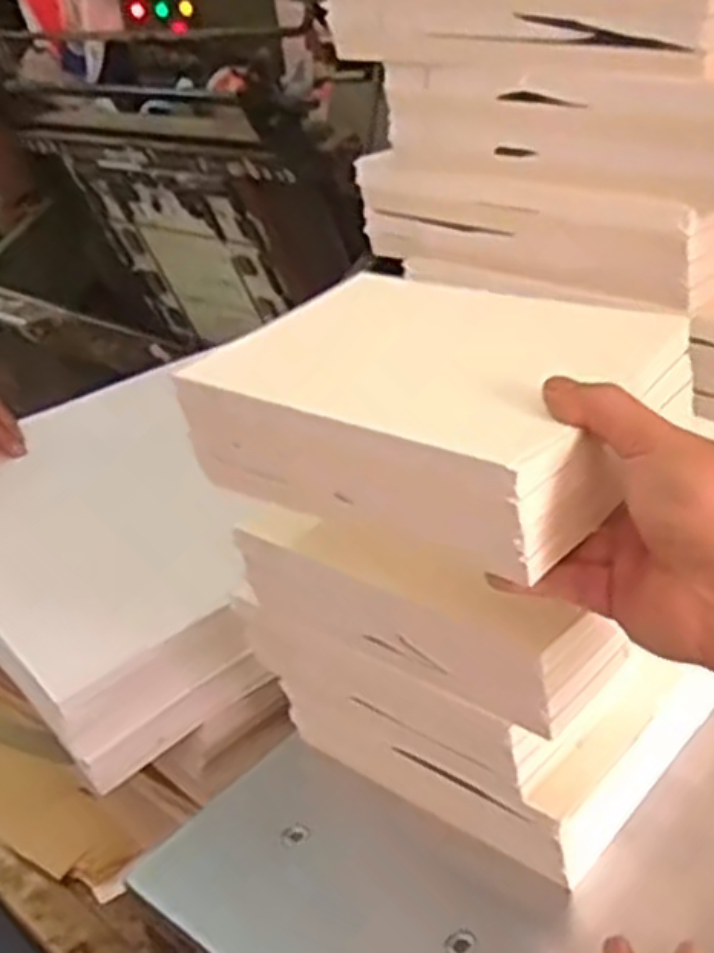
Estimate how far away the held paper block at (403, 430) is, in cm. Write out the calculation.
Opposite edges: (209, 352), (688, 414)
Physical span ~ 24.5 cm
Span in pixels = sqrt((688 - 209)**2 + (414 - 352)**2) = 483 px
Focal length ~ 1020 px
Distance = focal length * physical span / span in pixels = 1020 * 24.5 / 483 = 51.7 cm
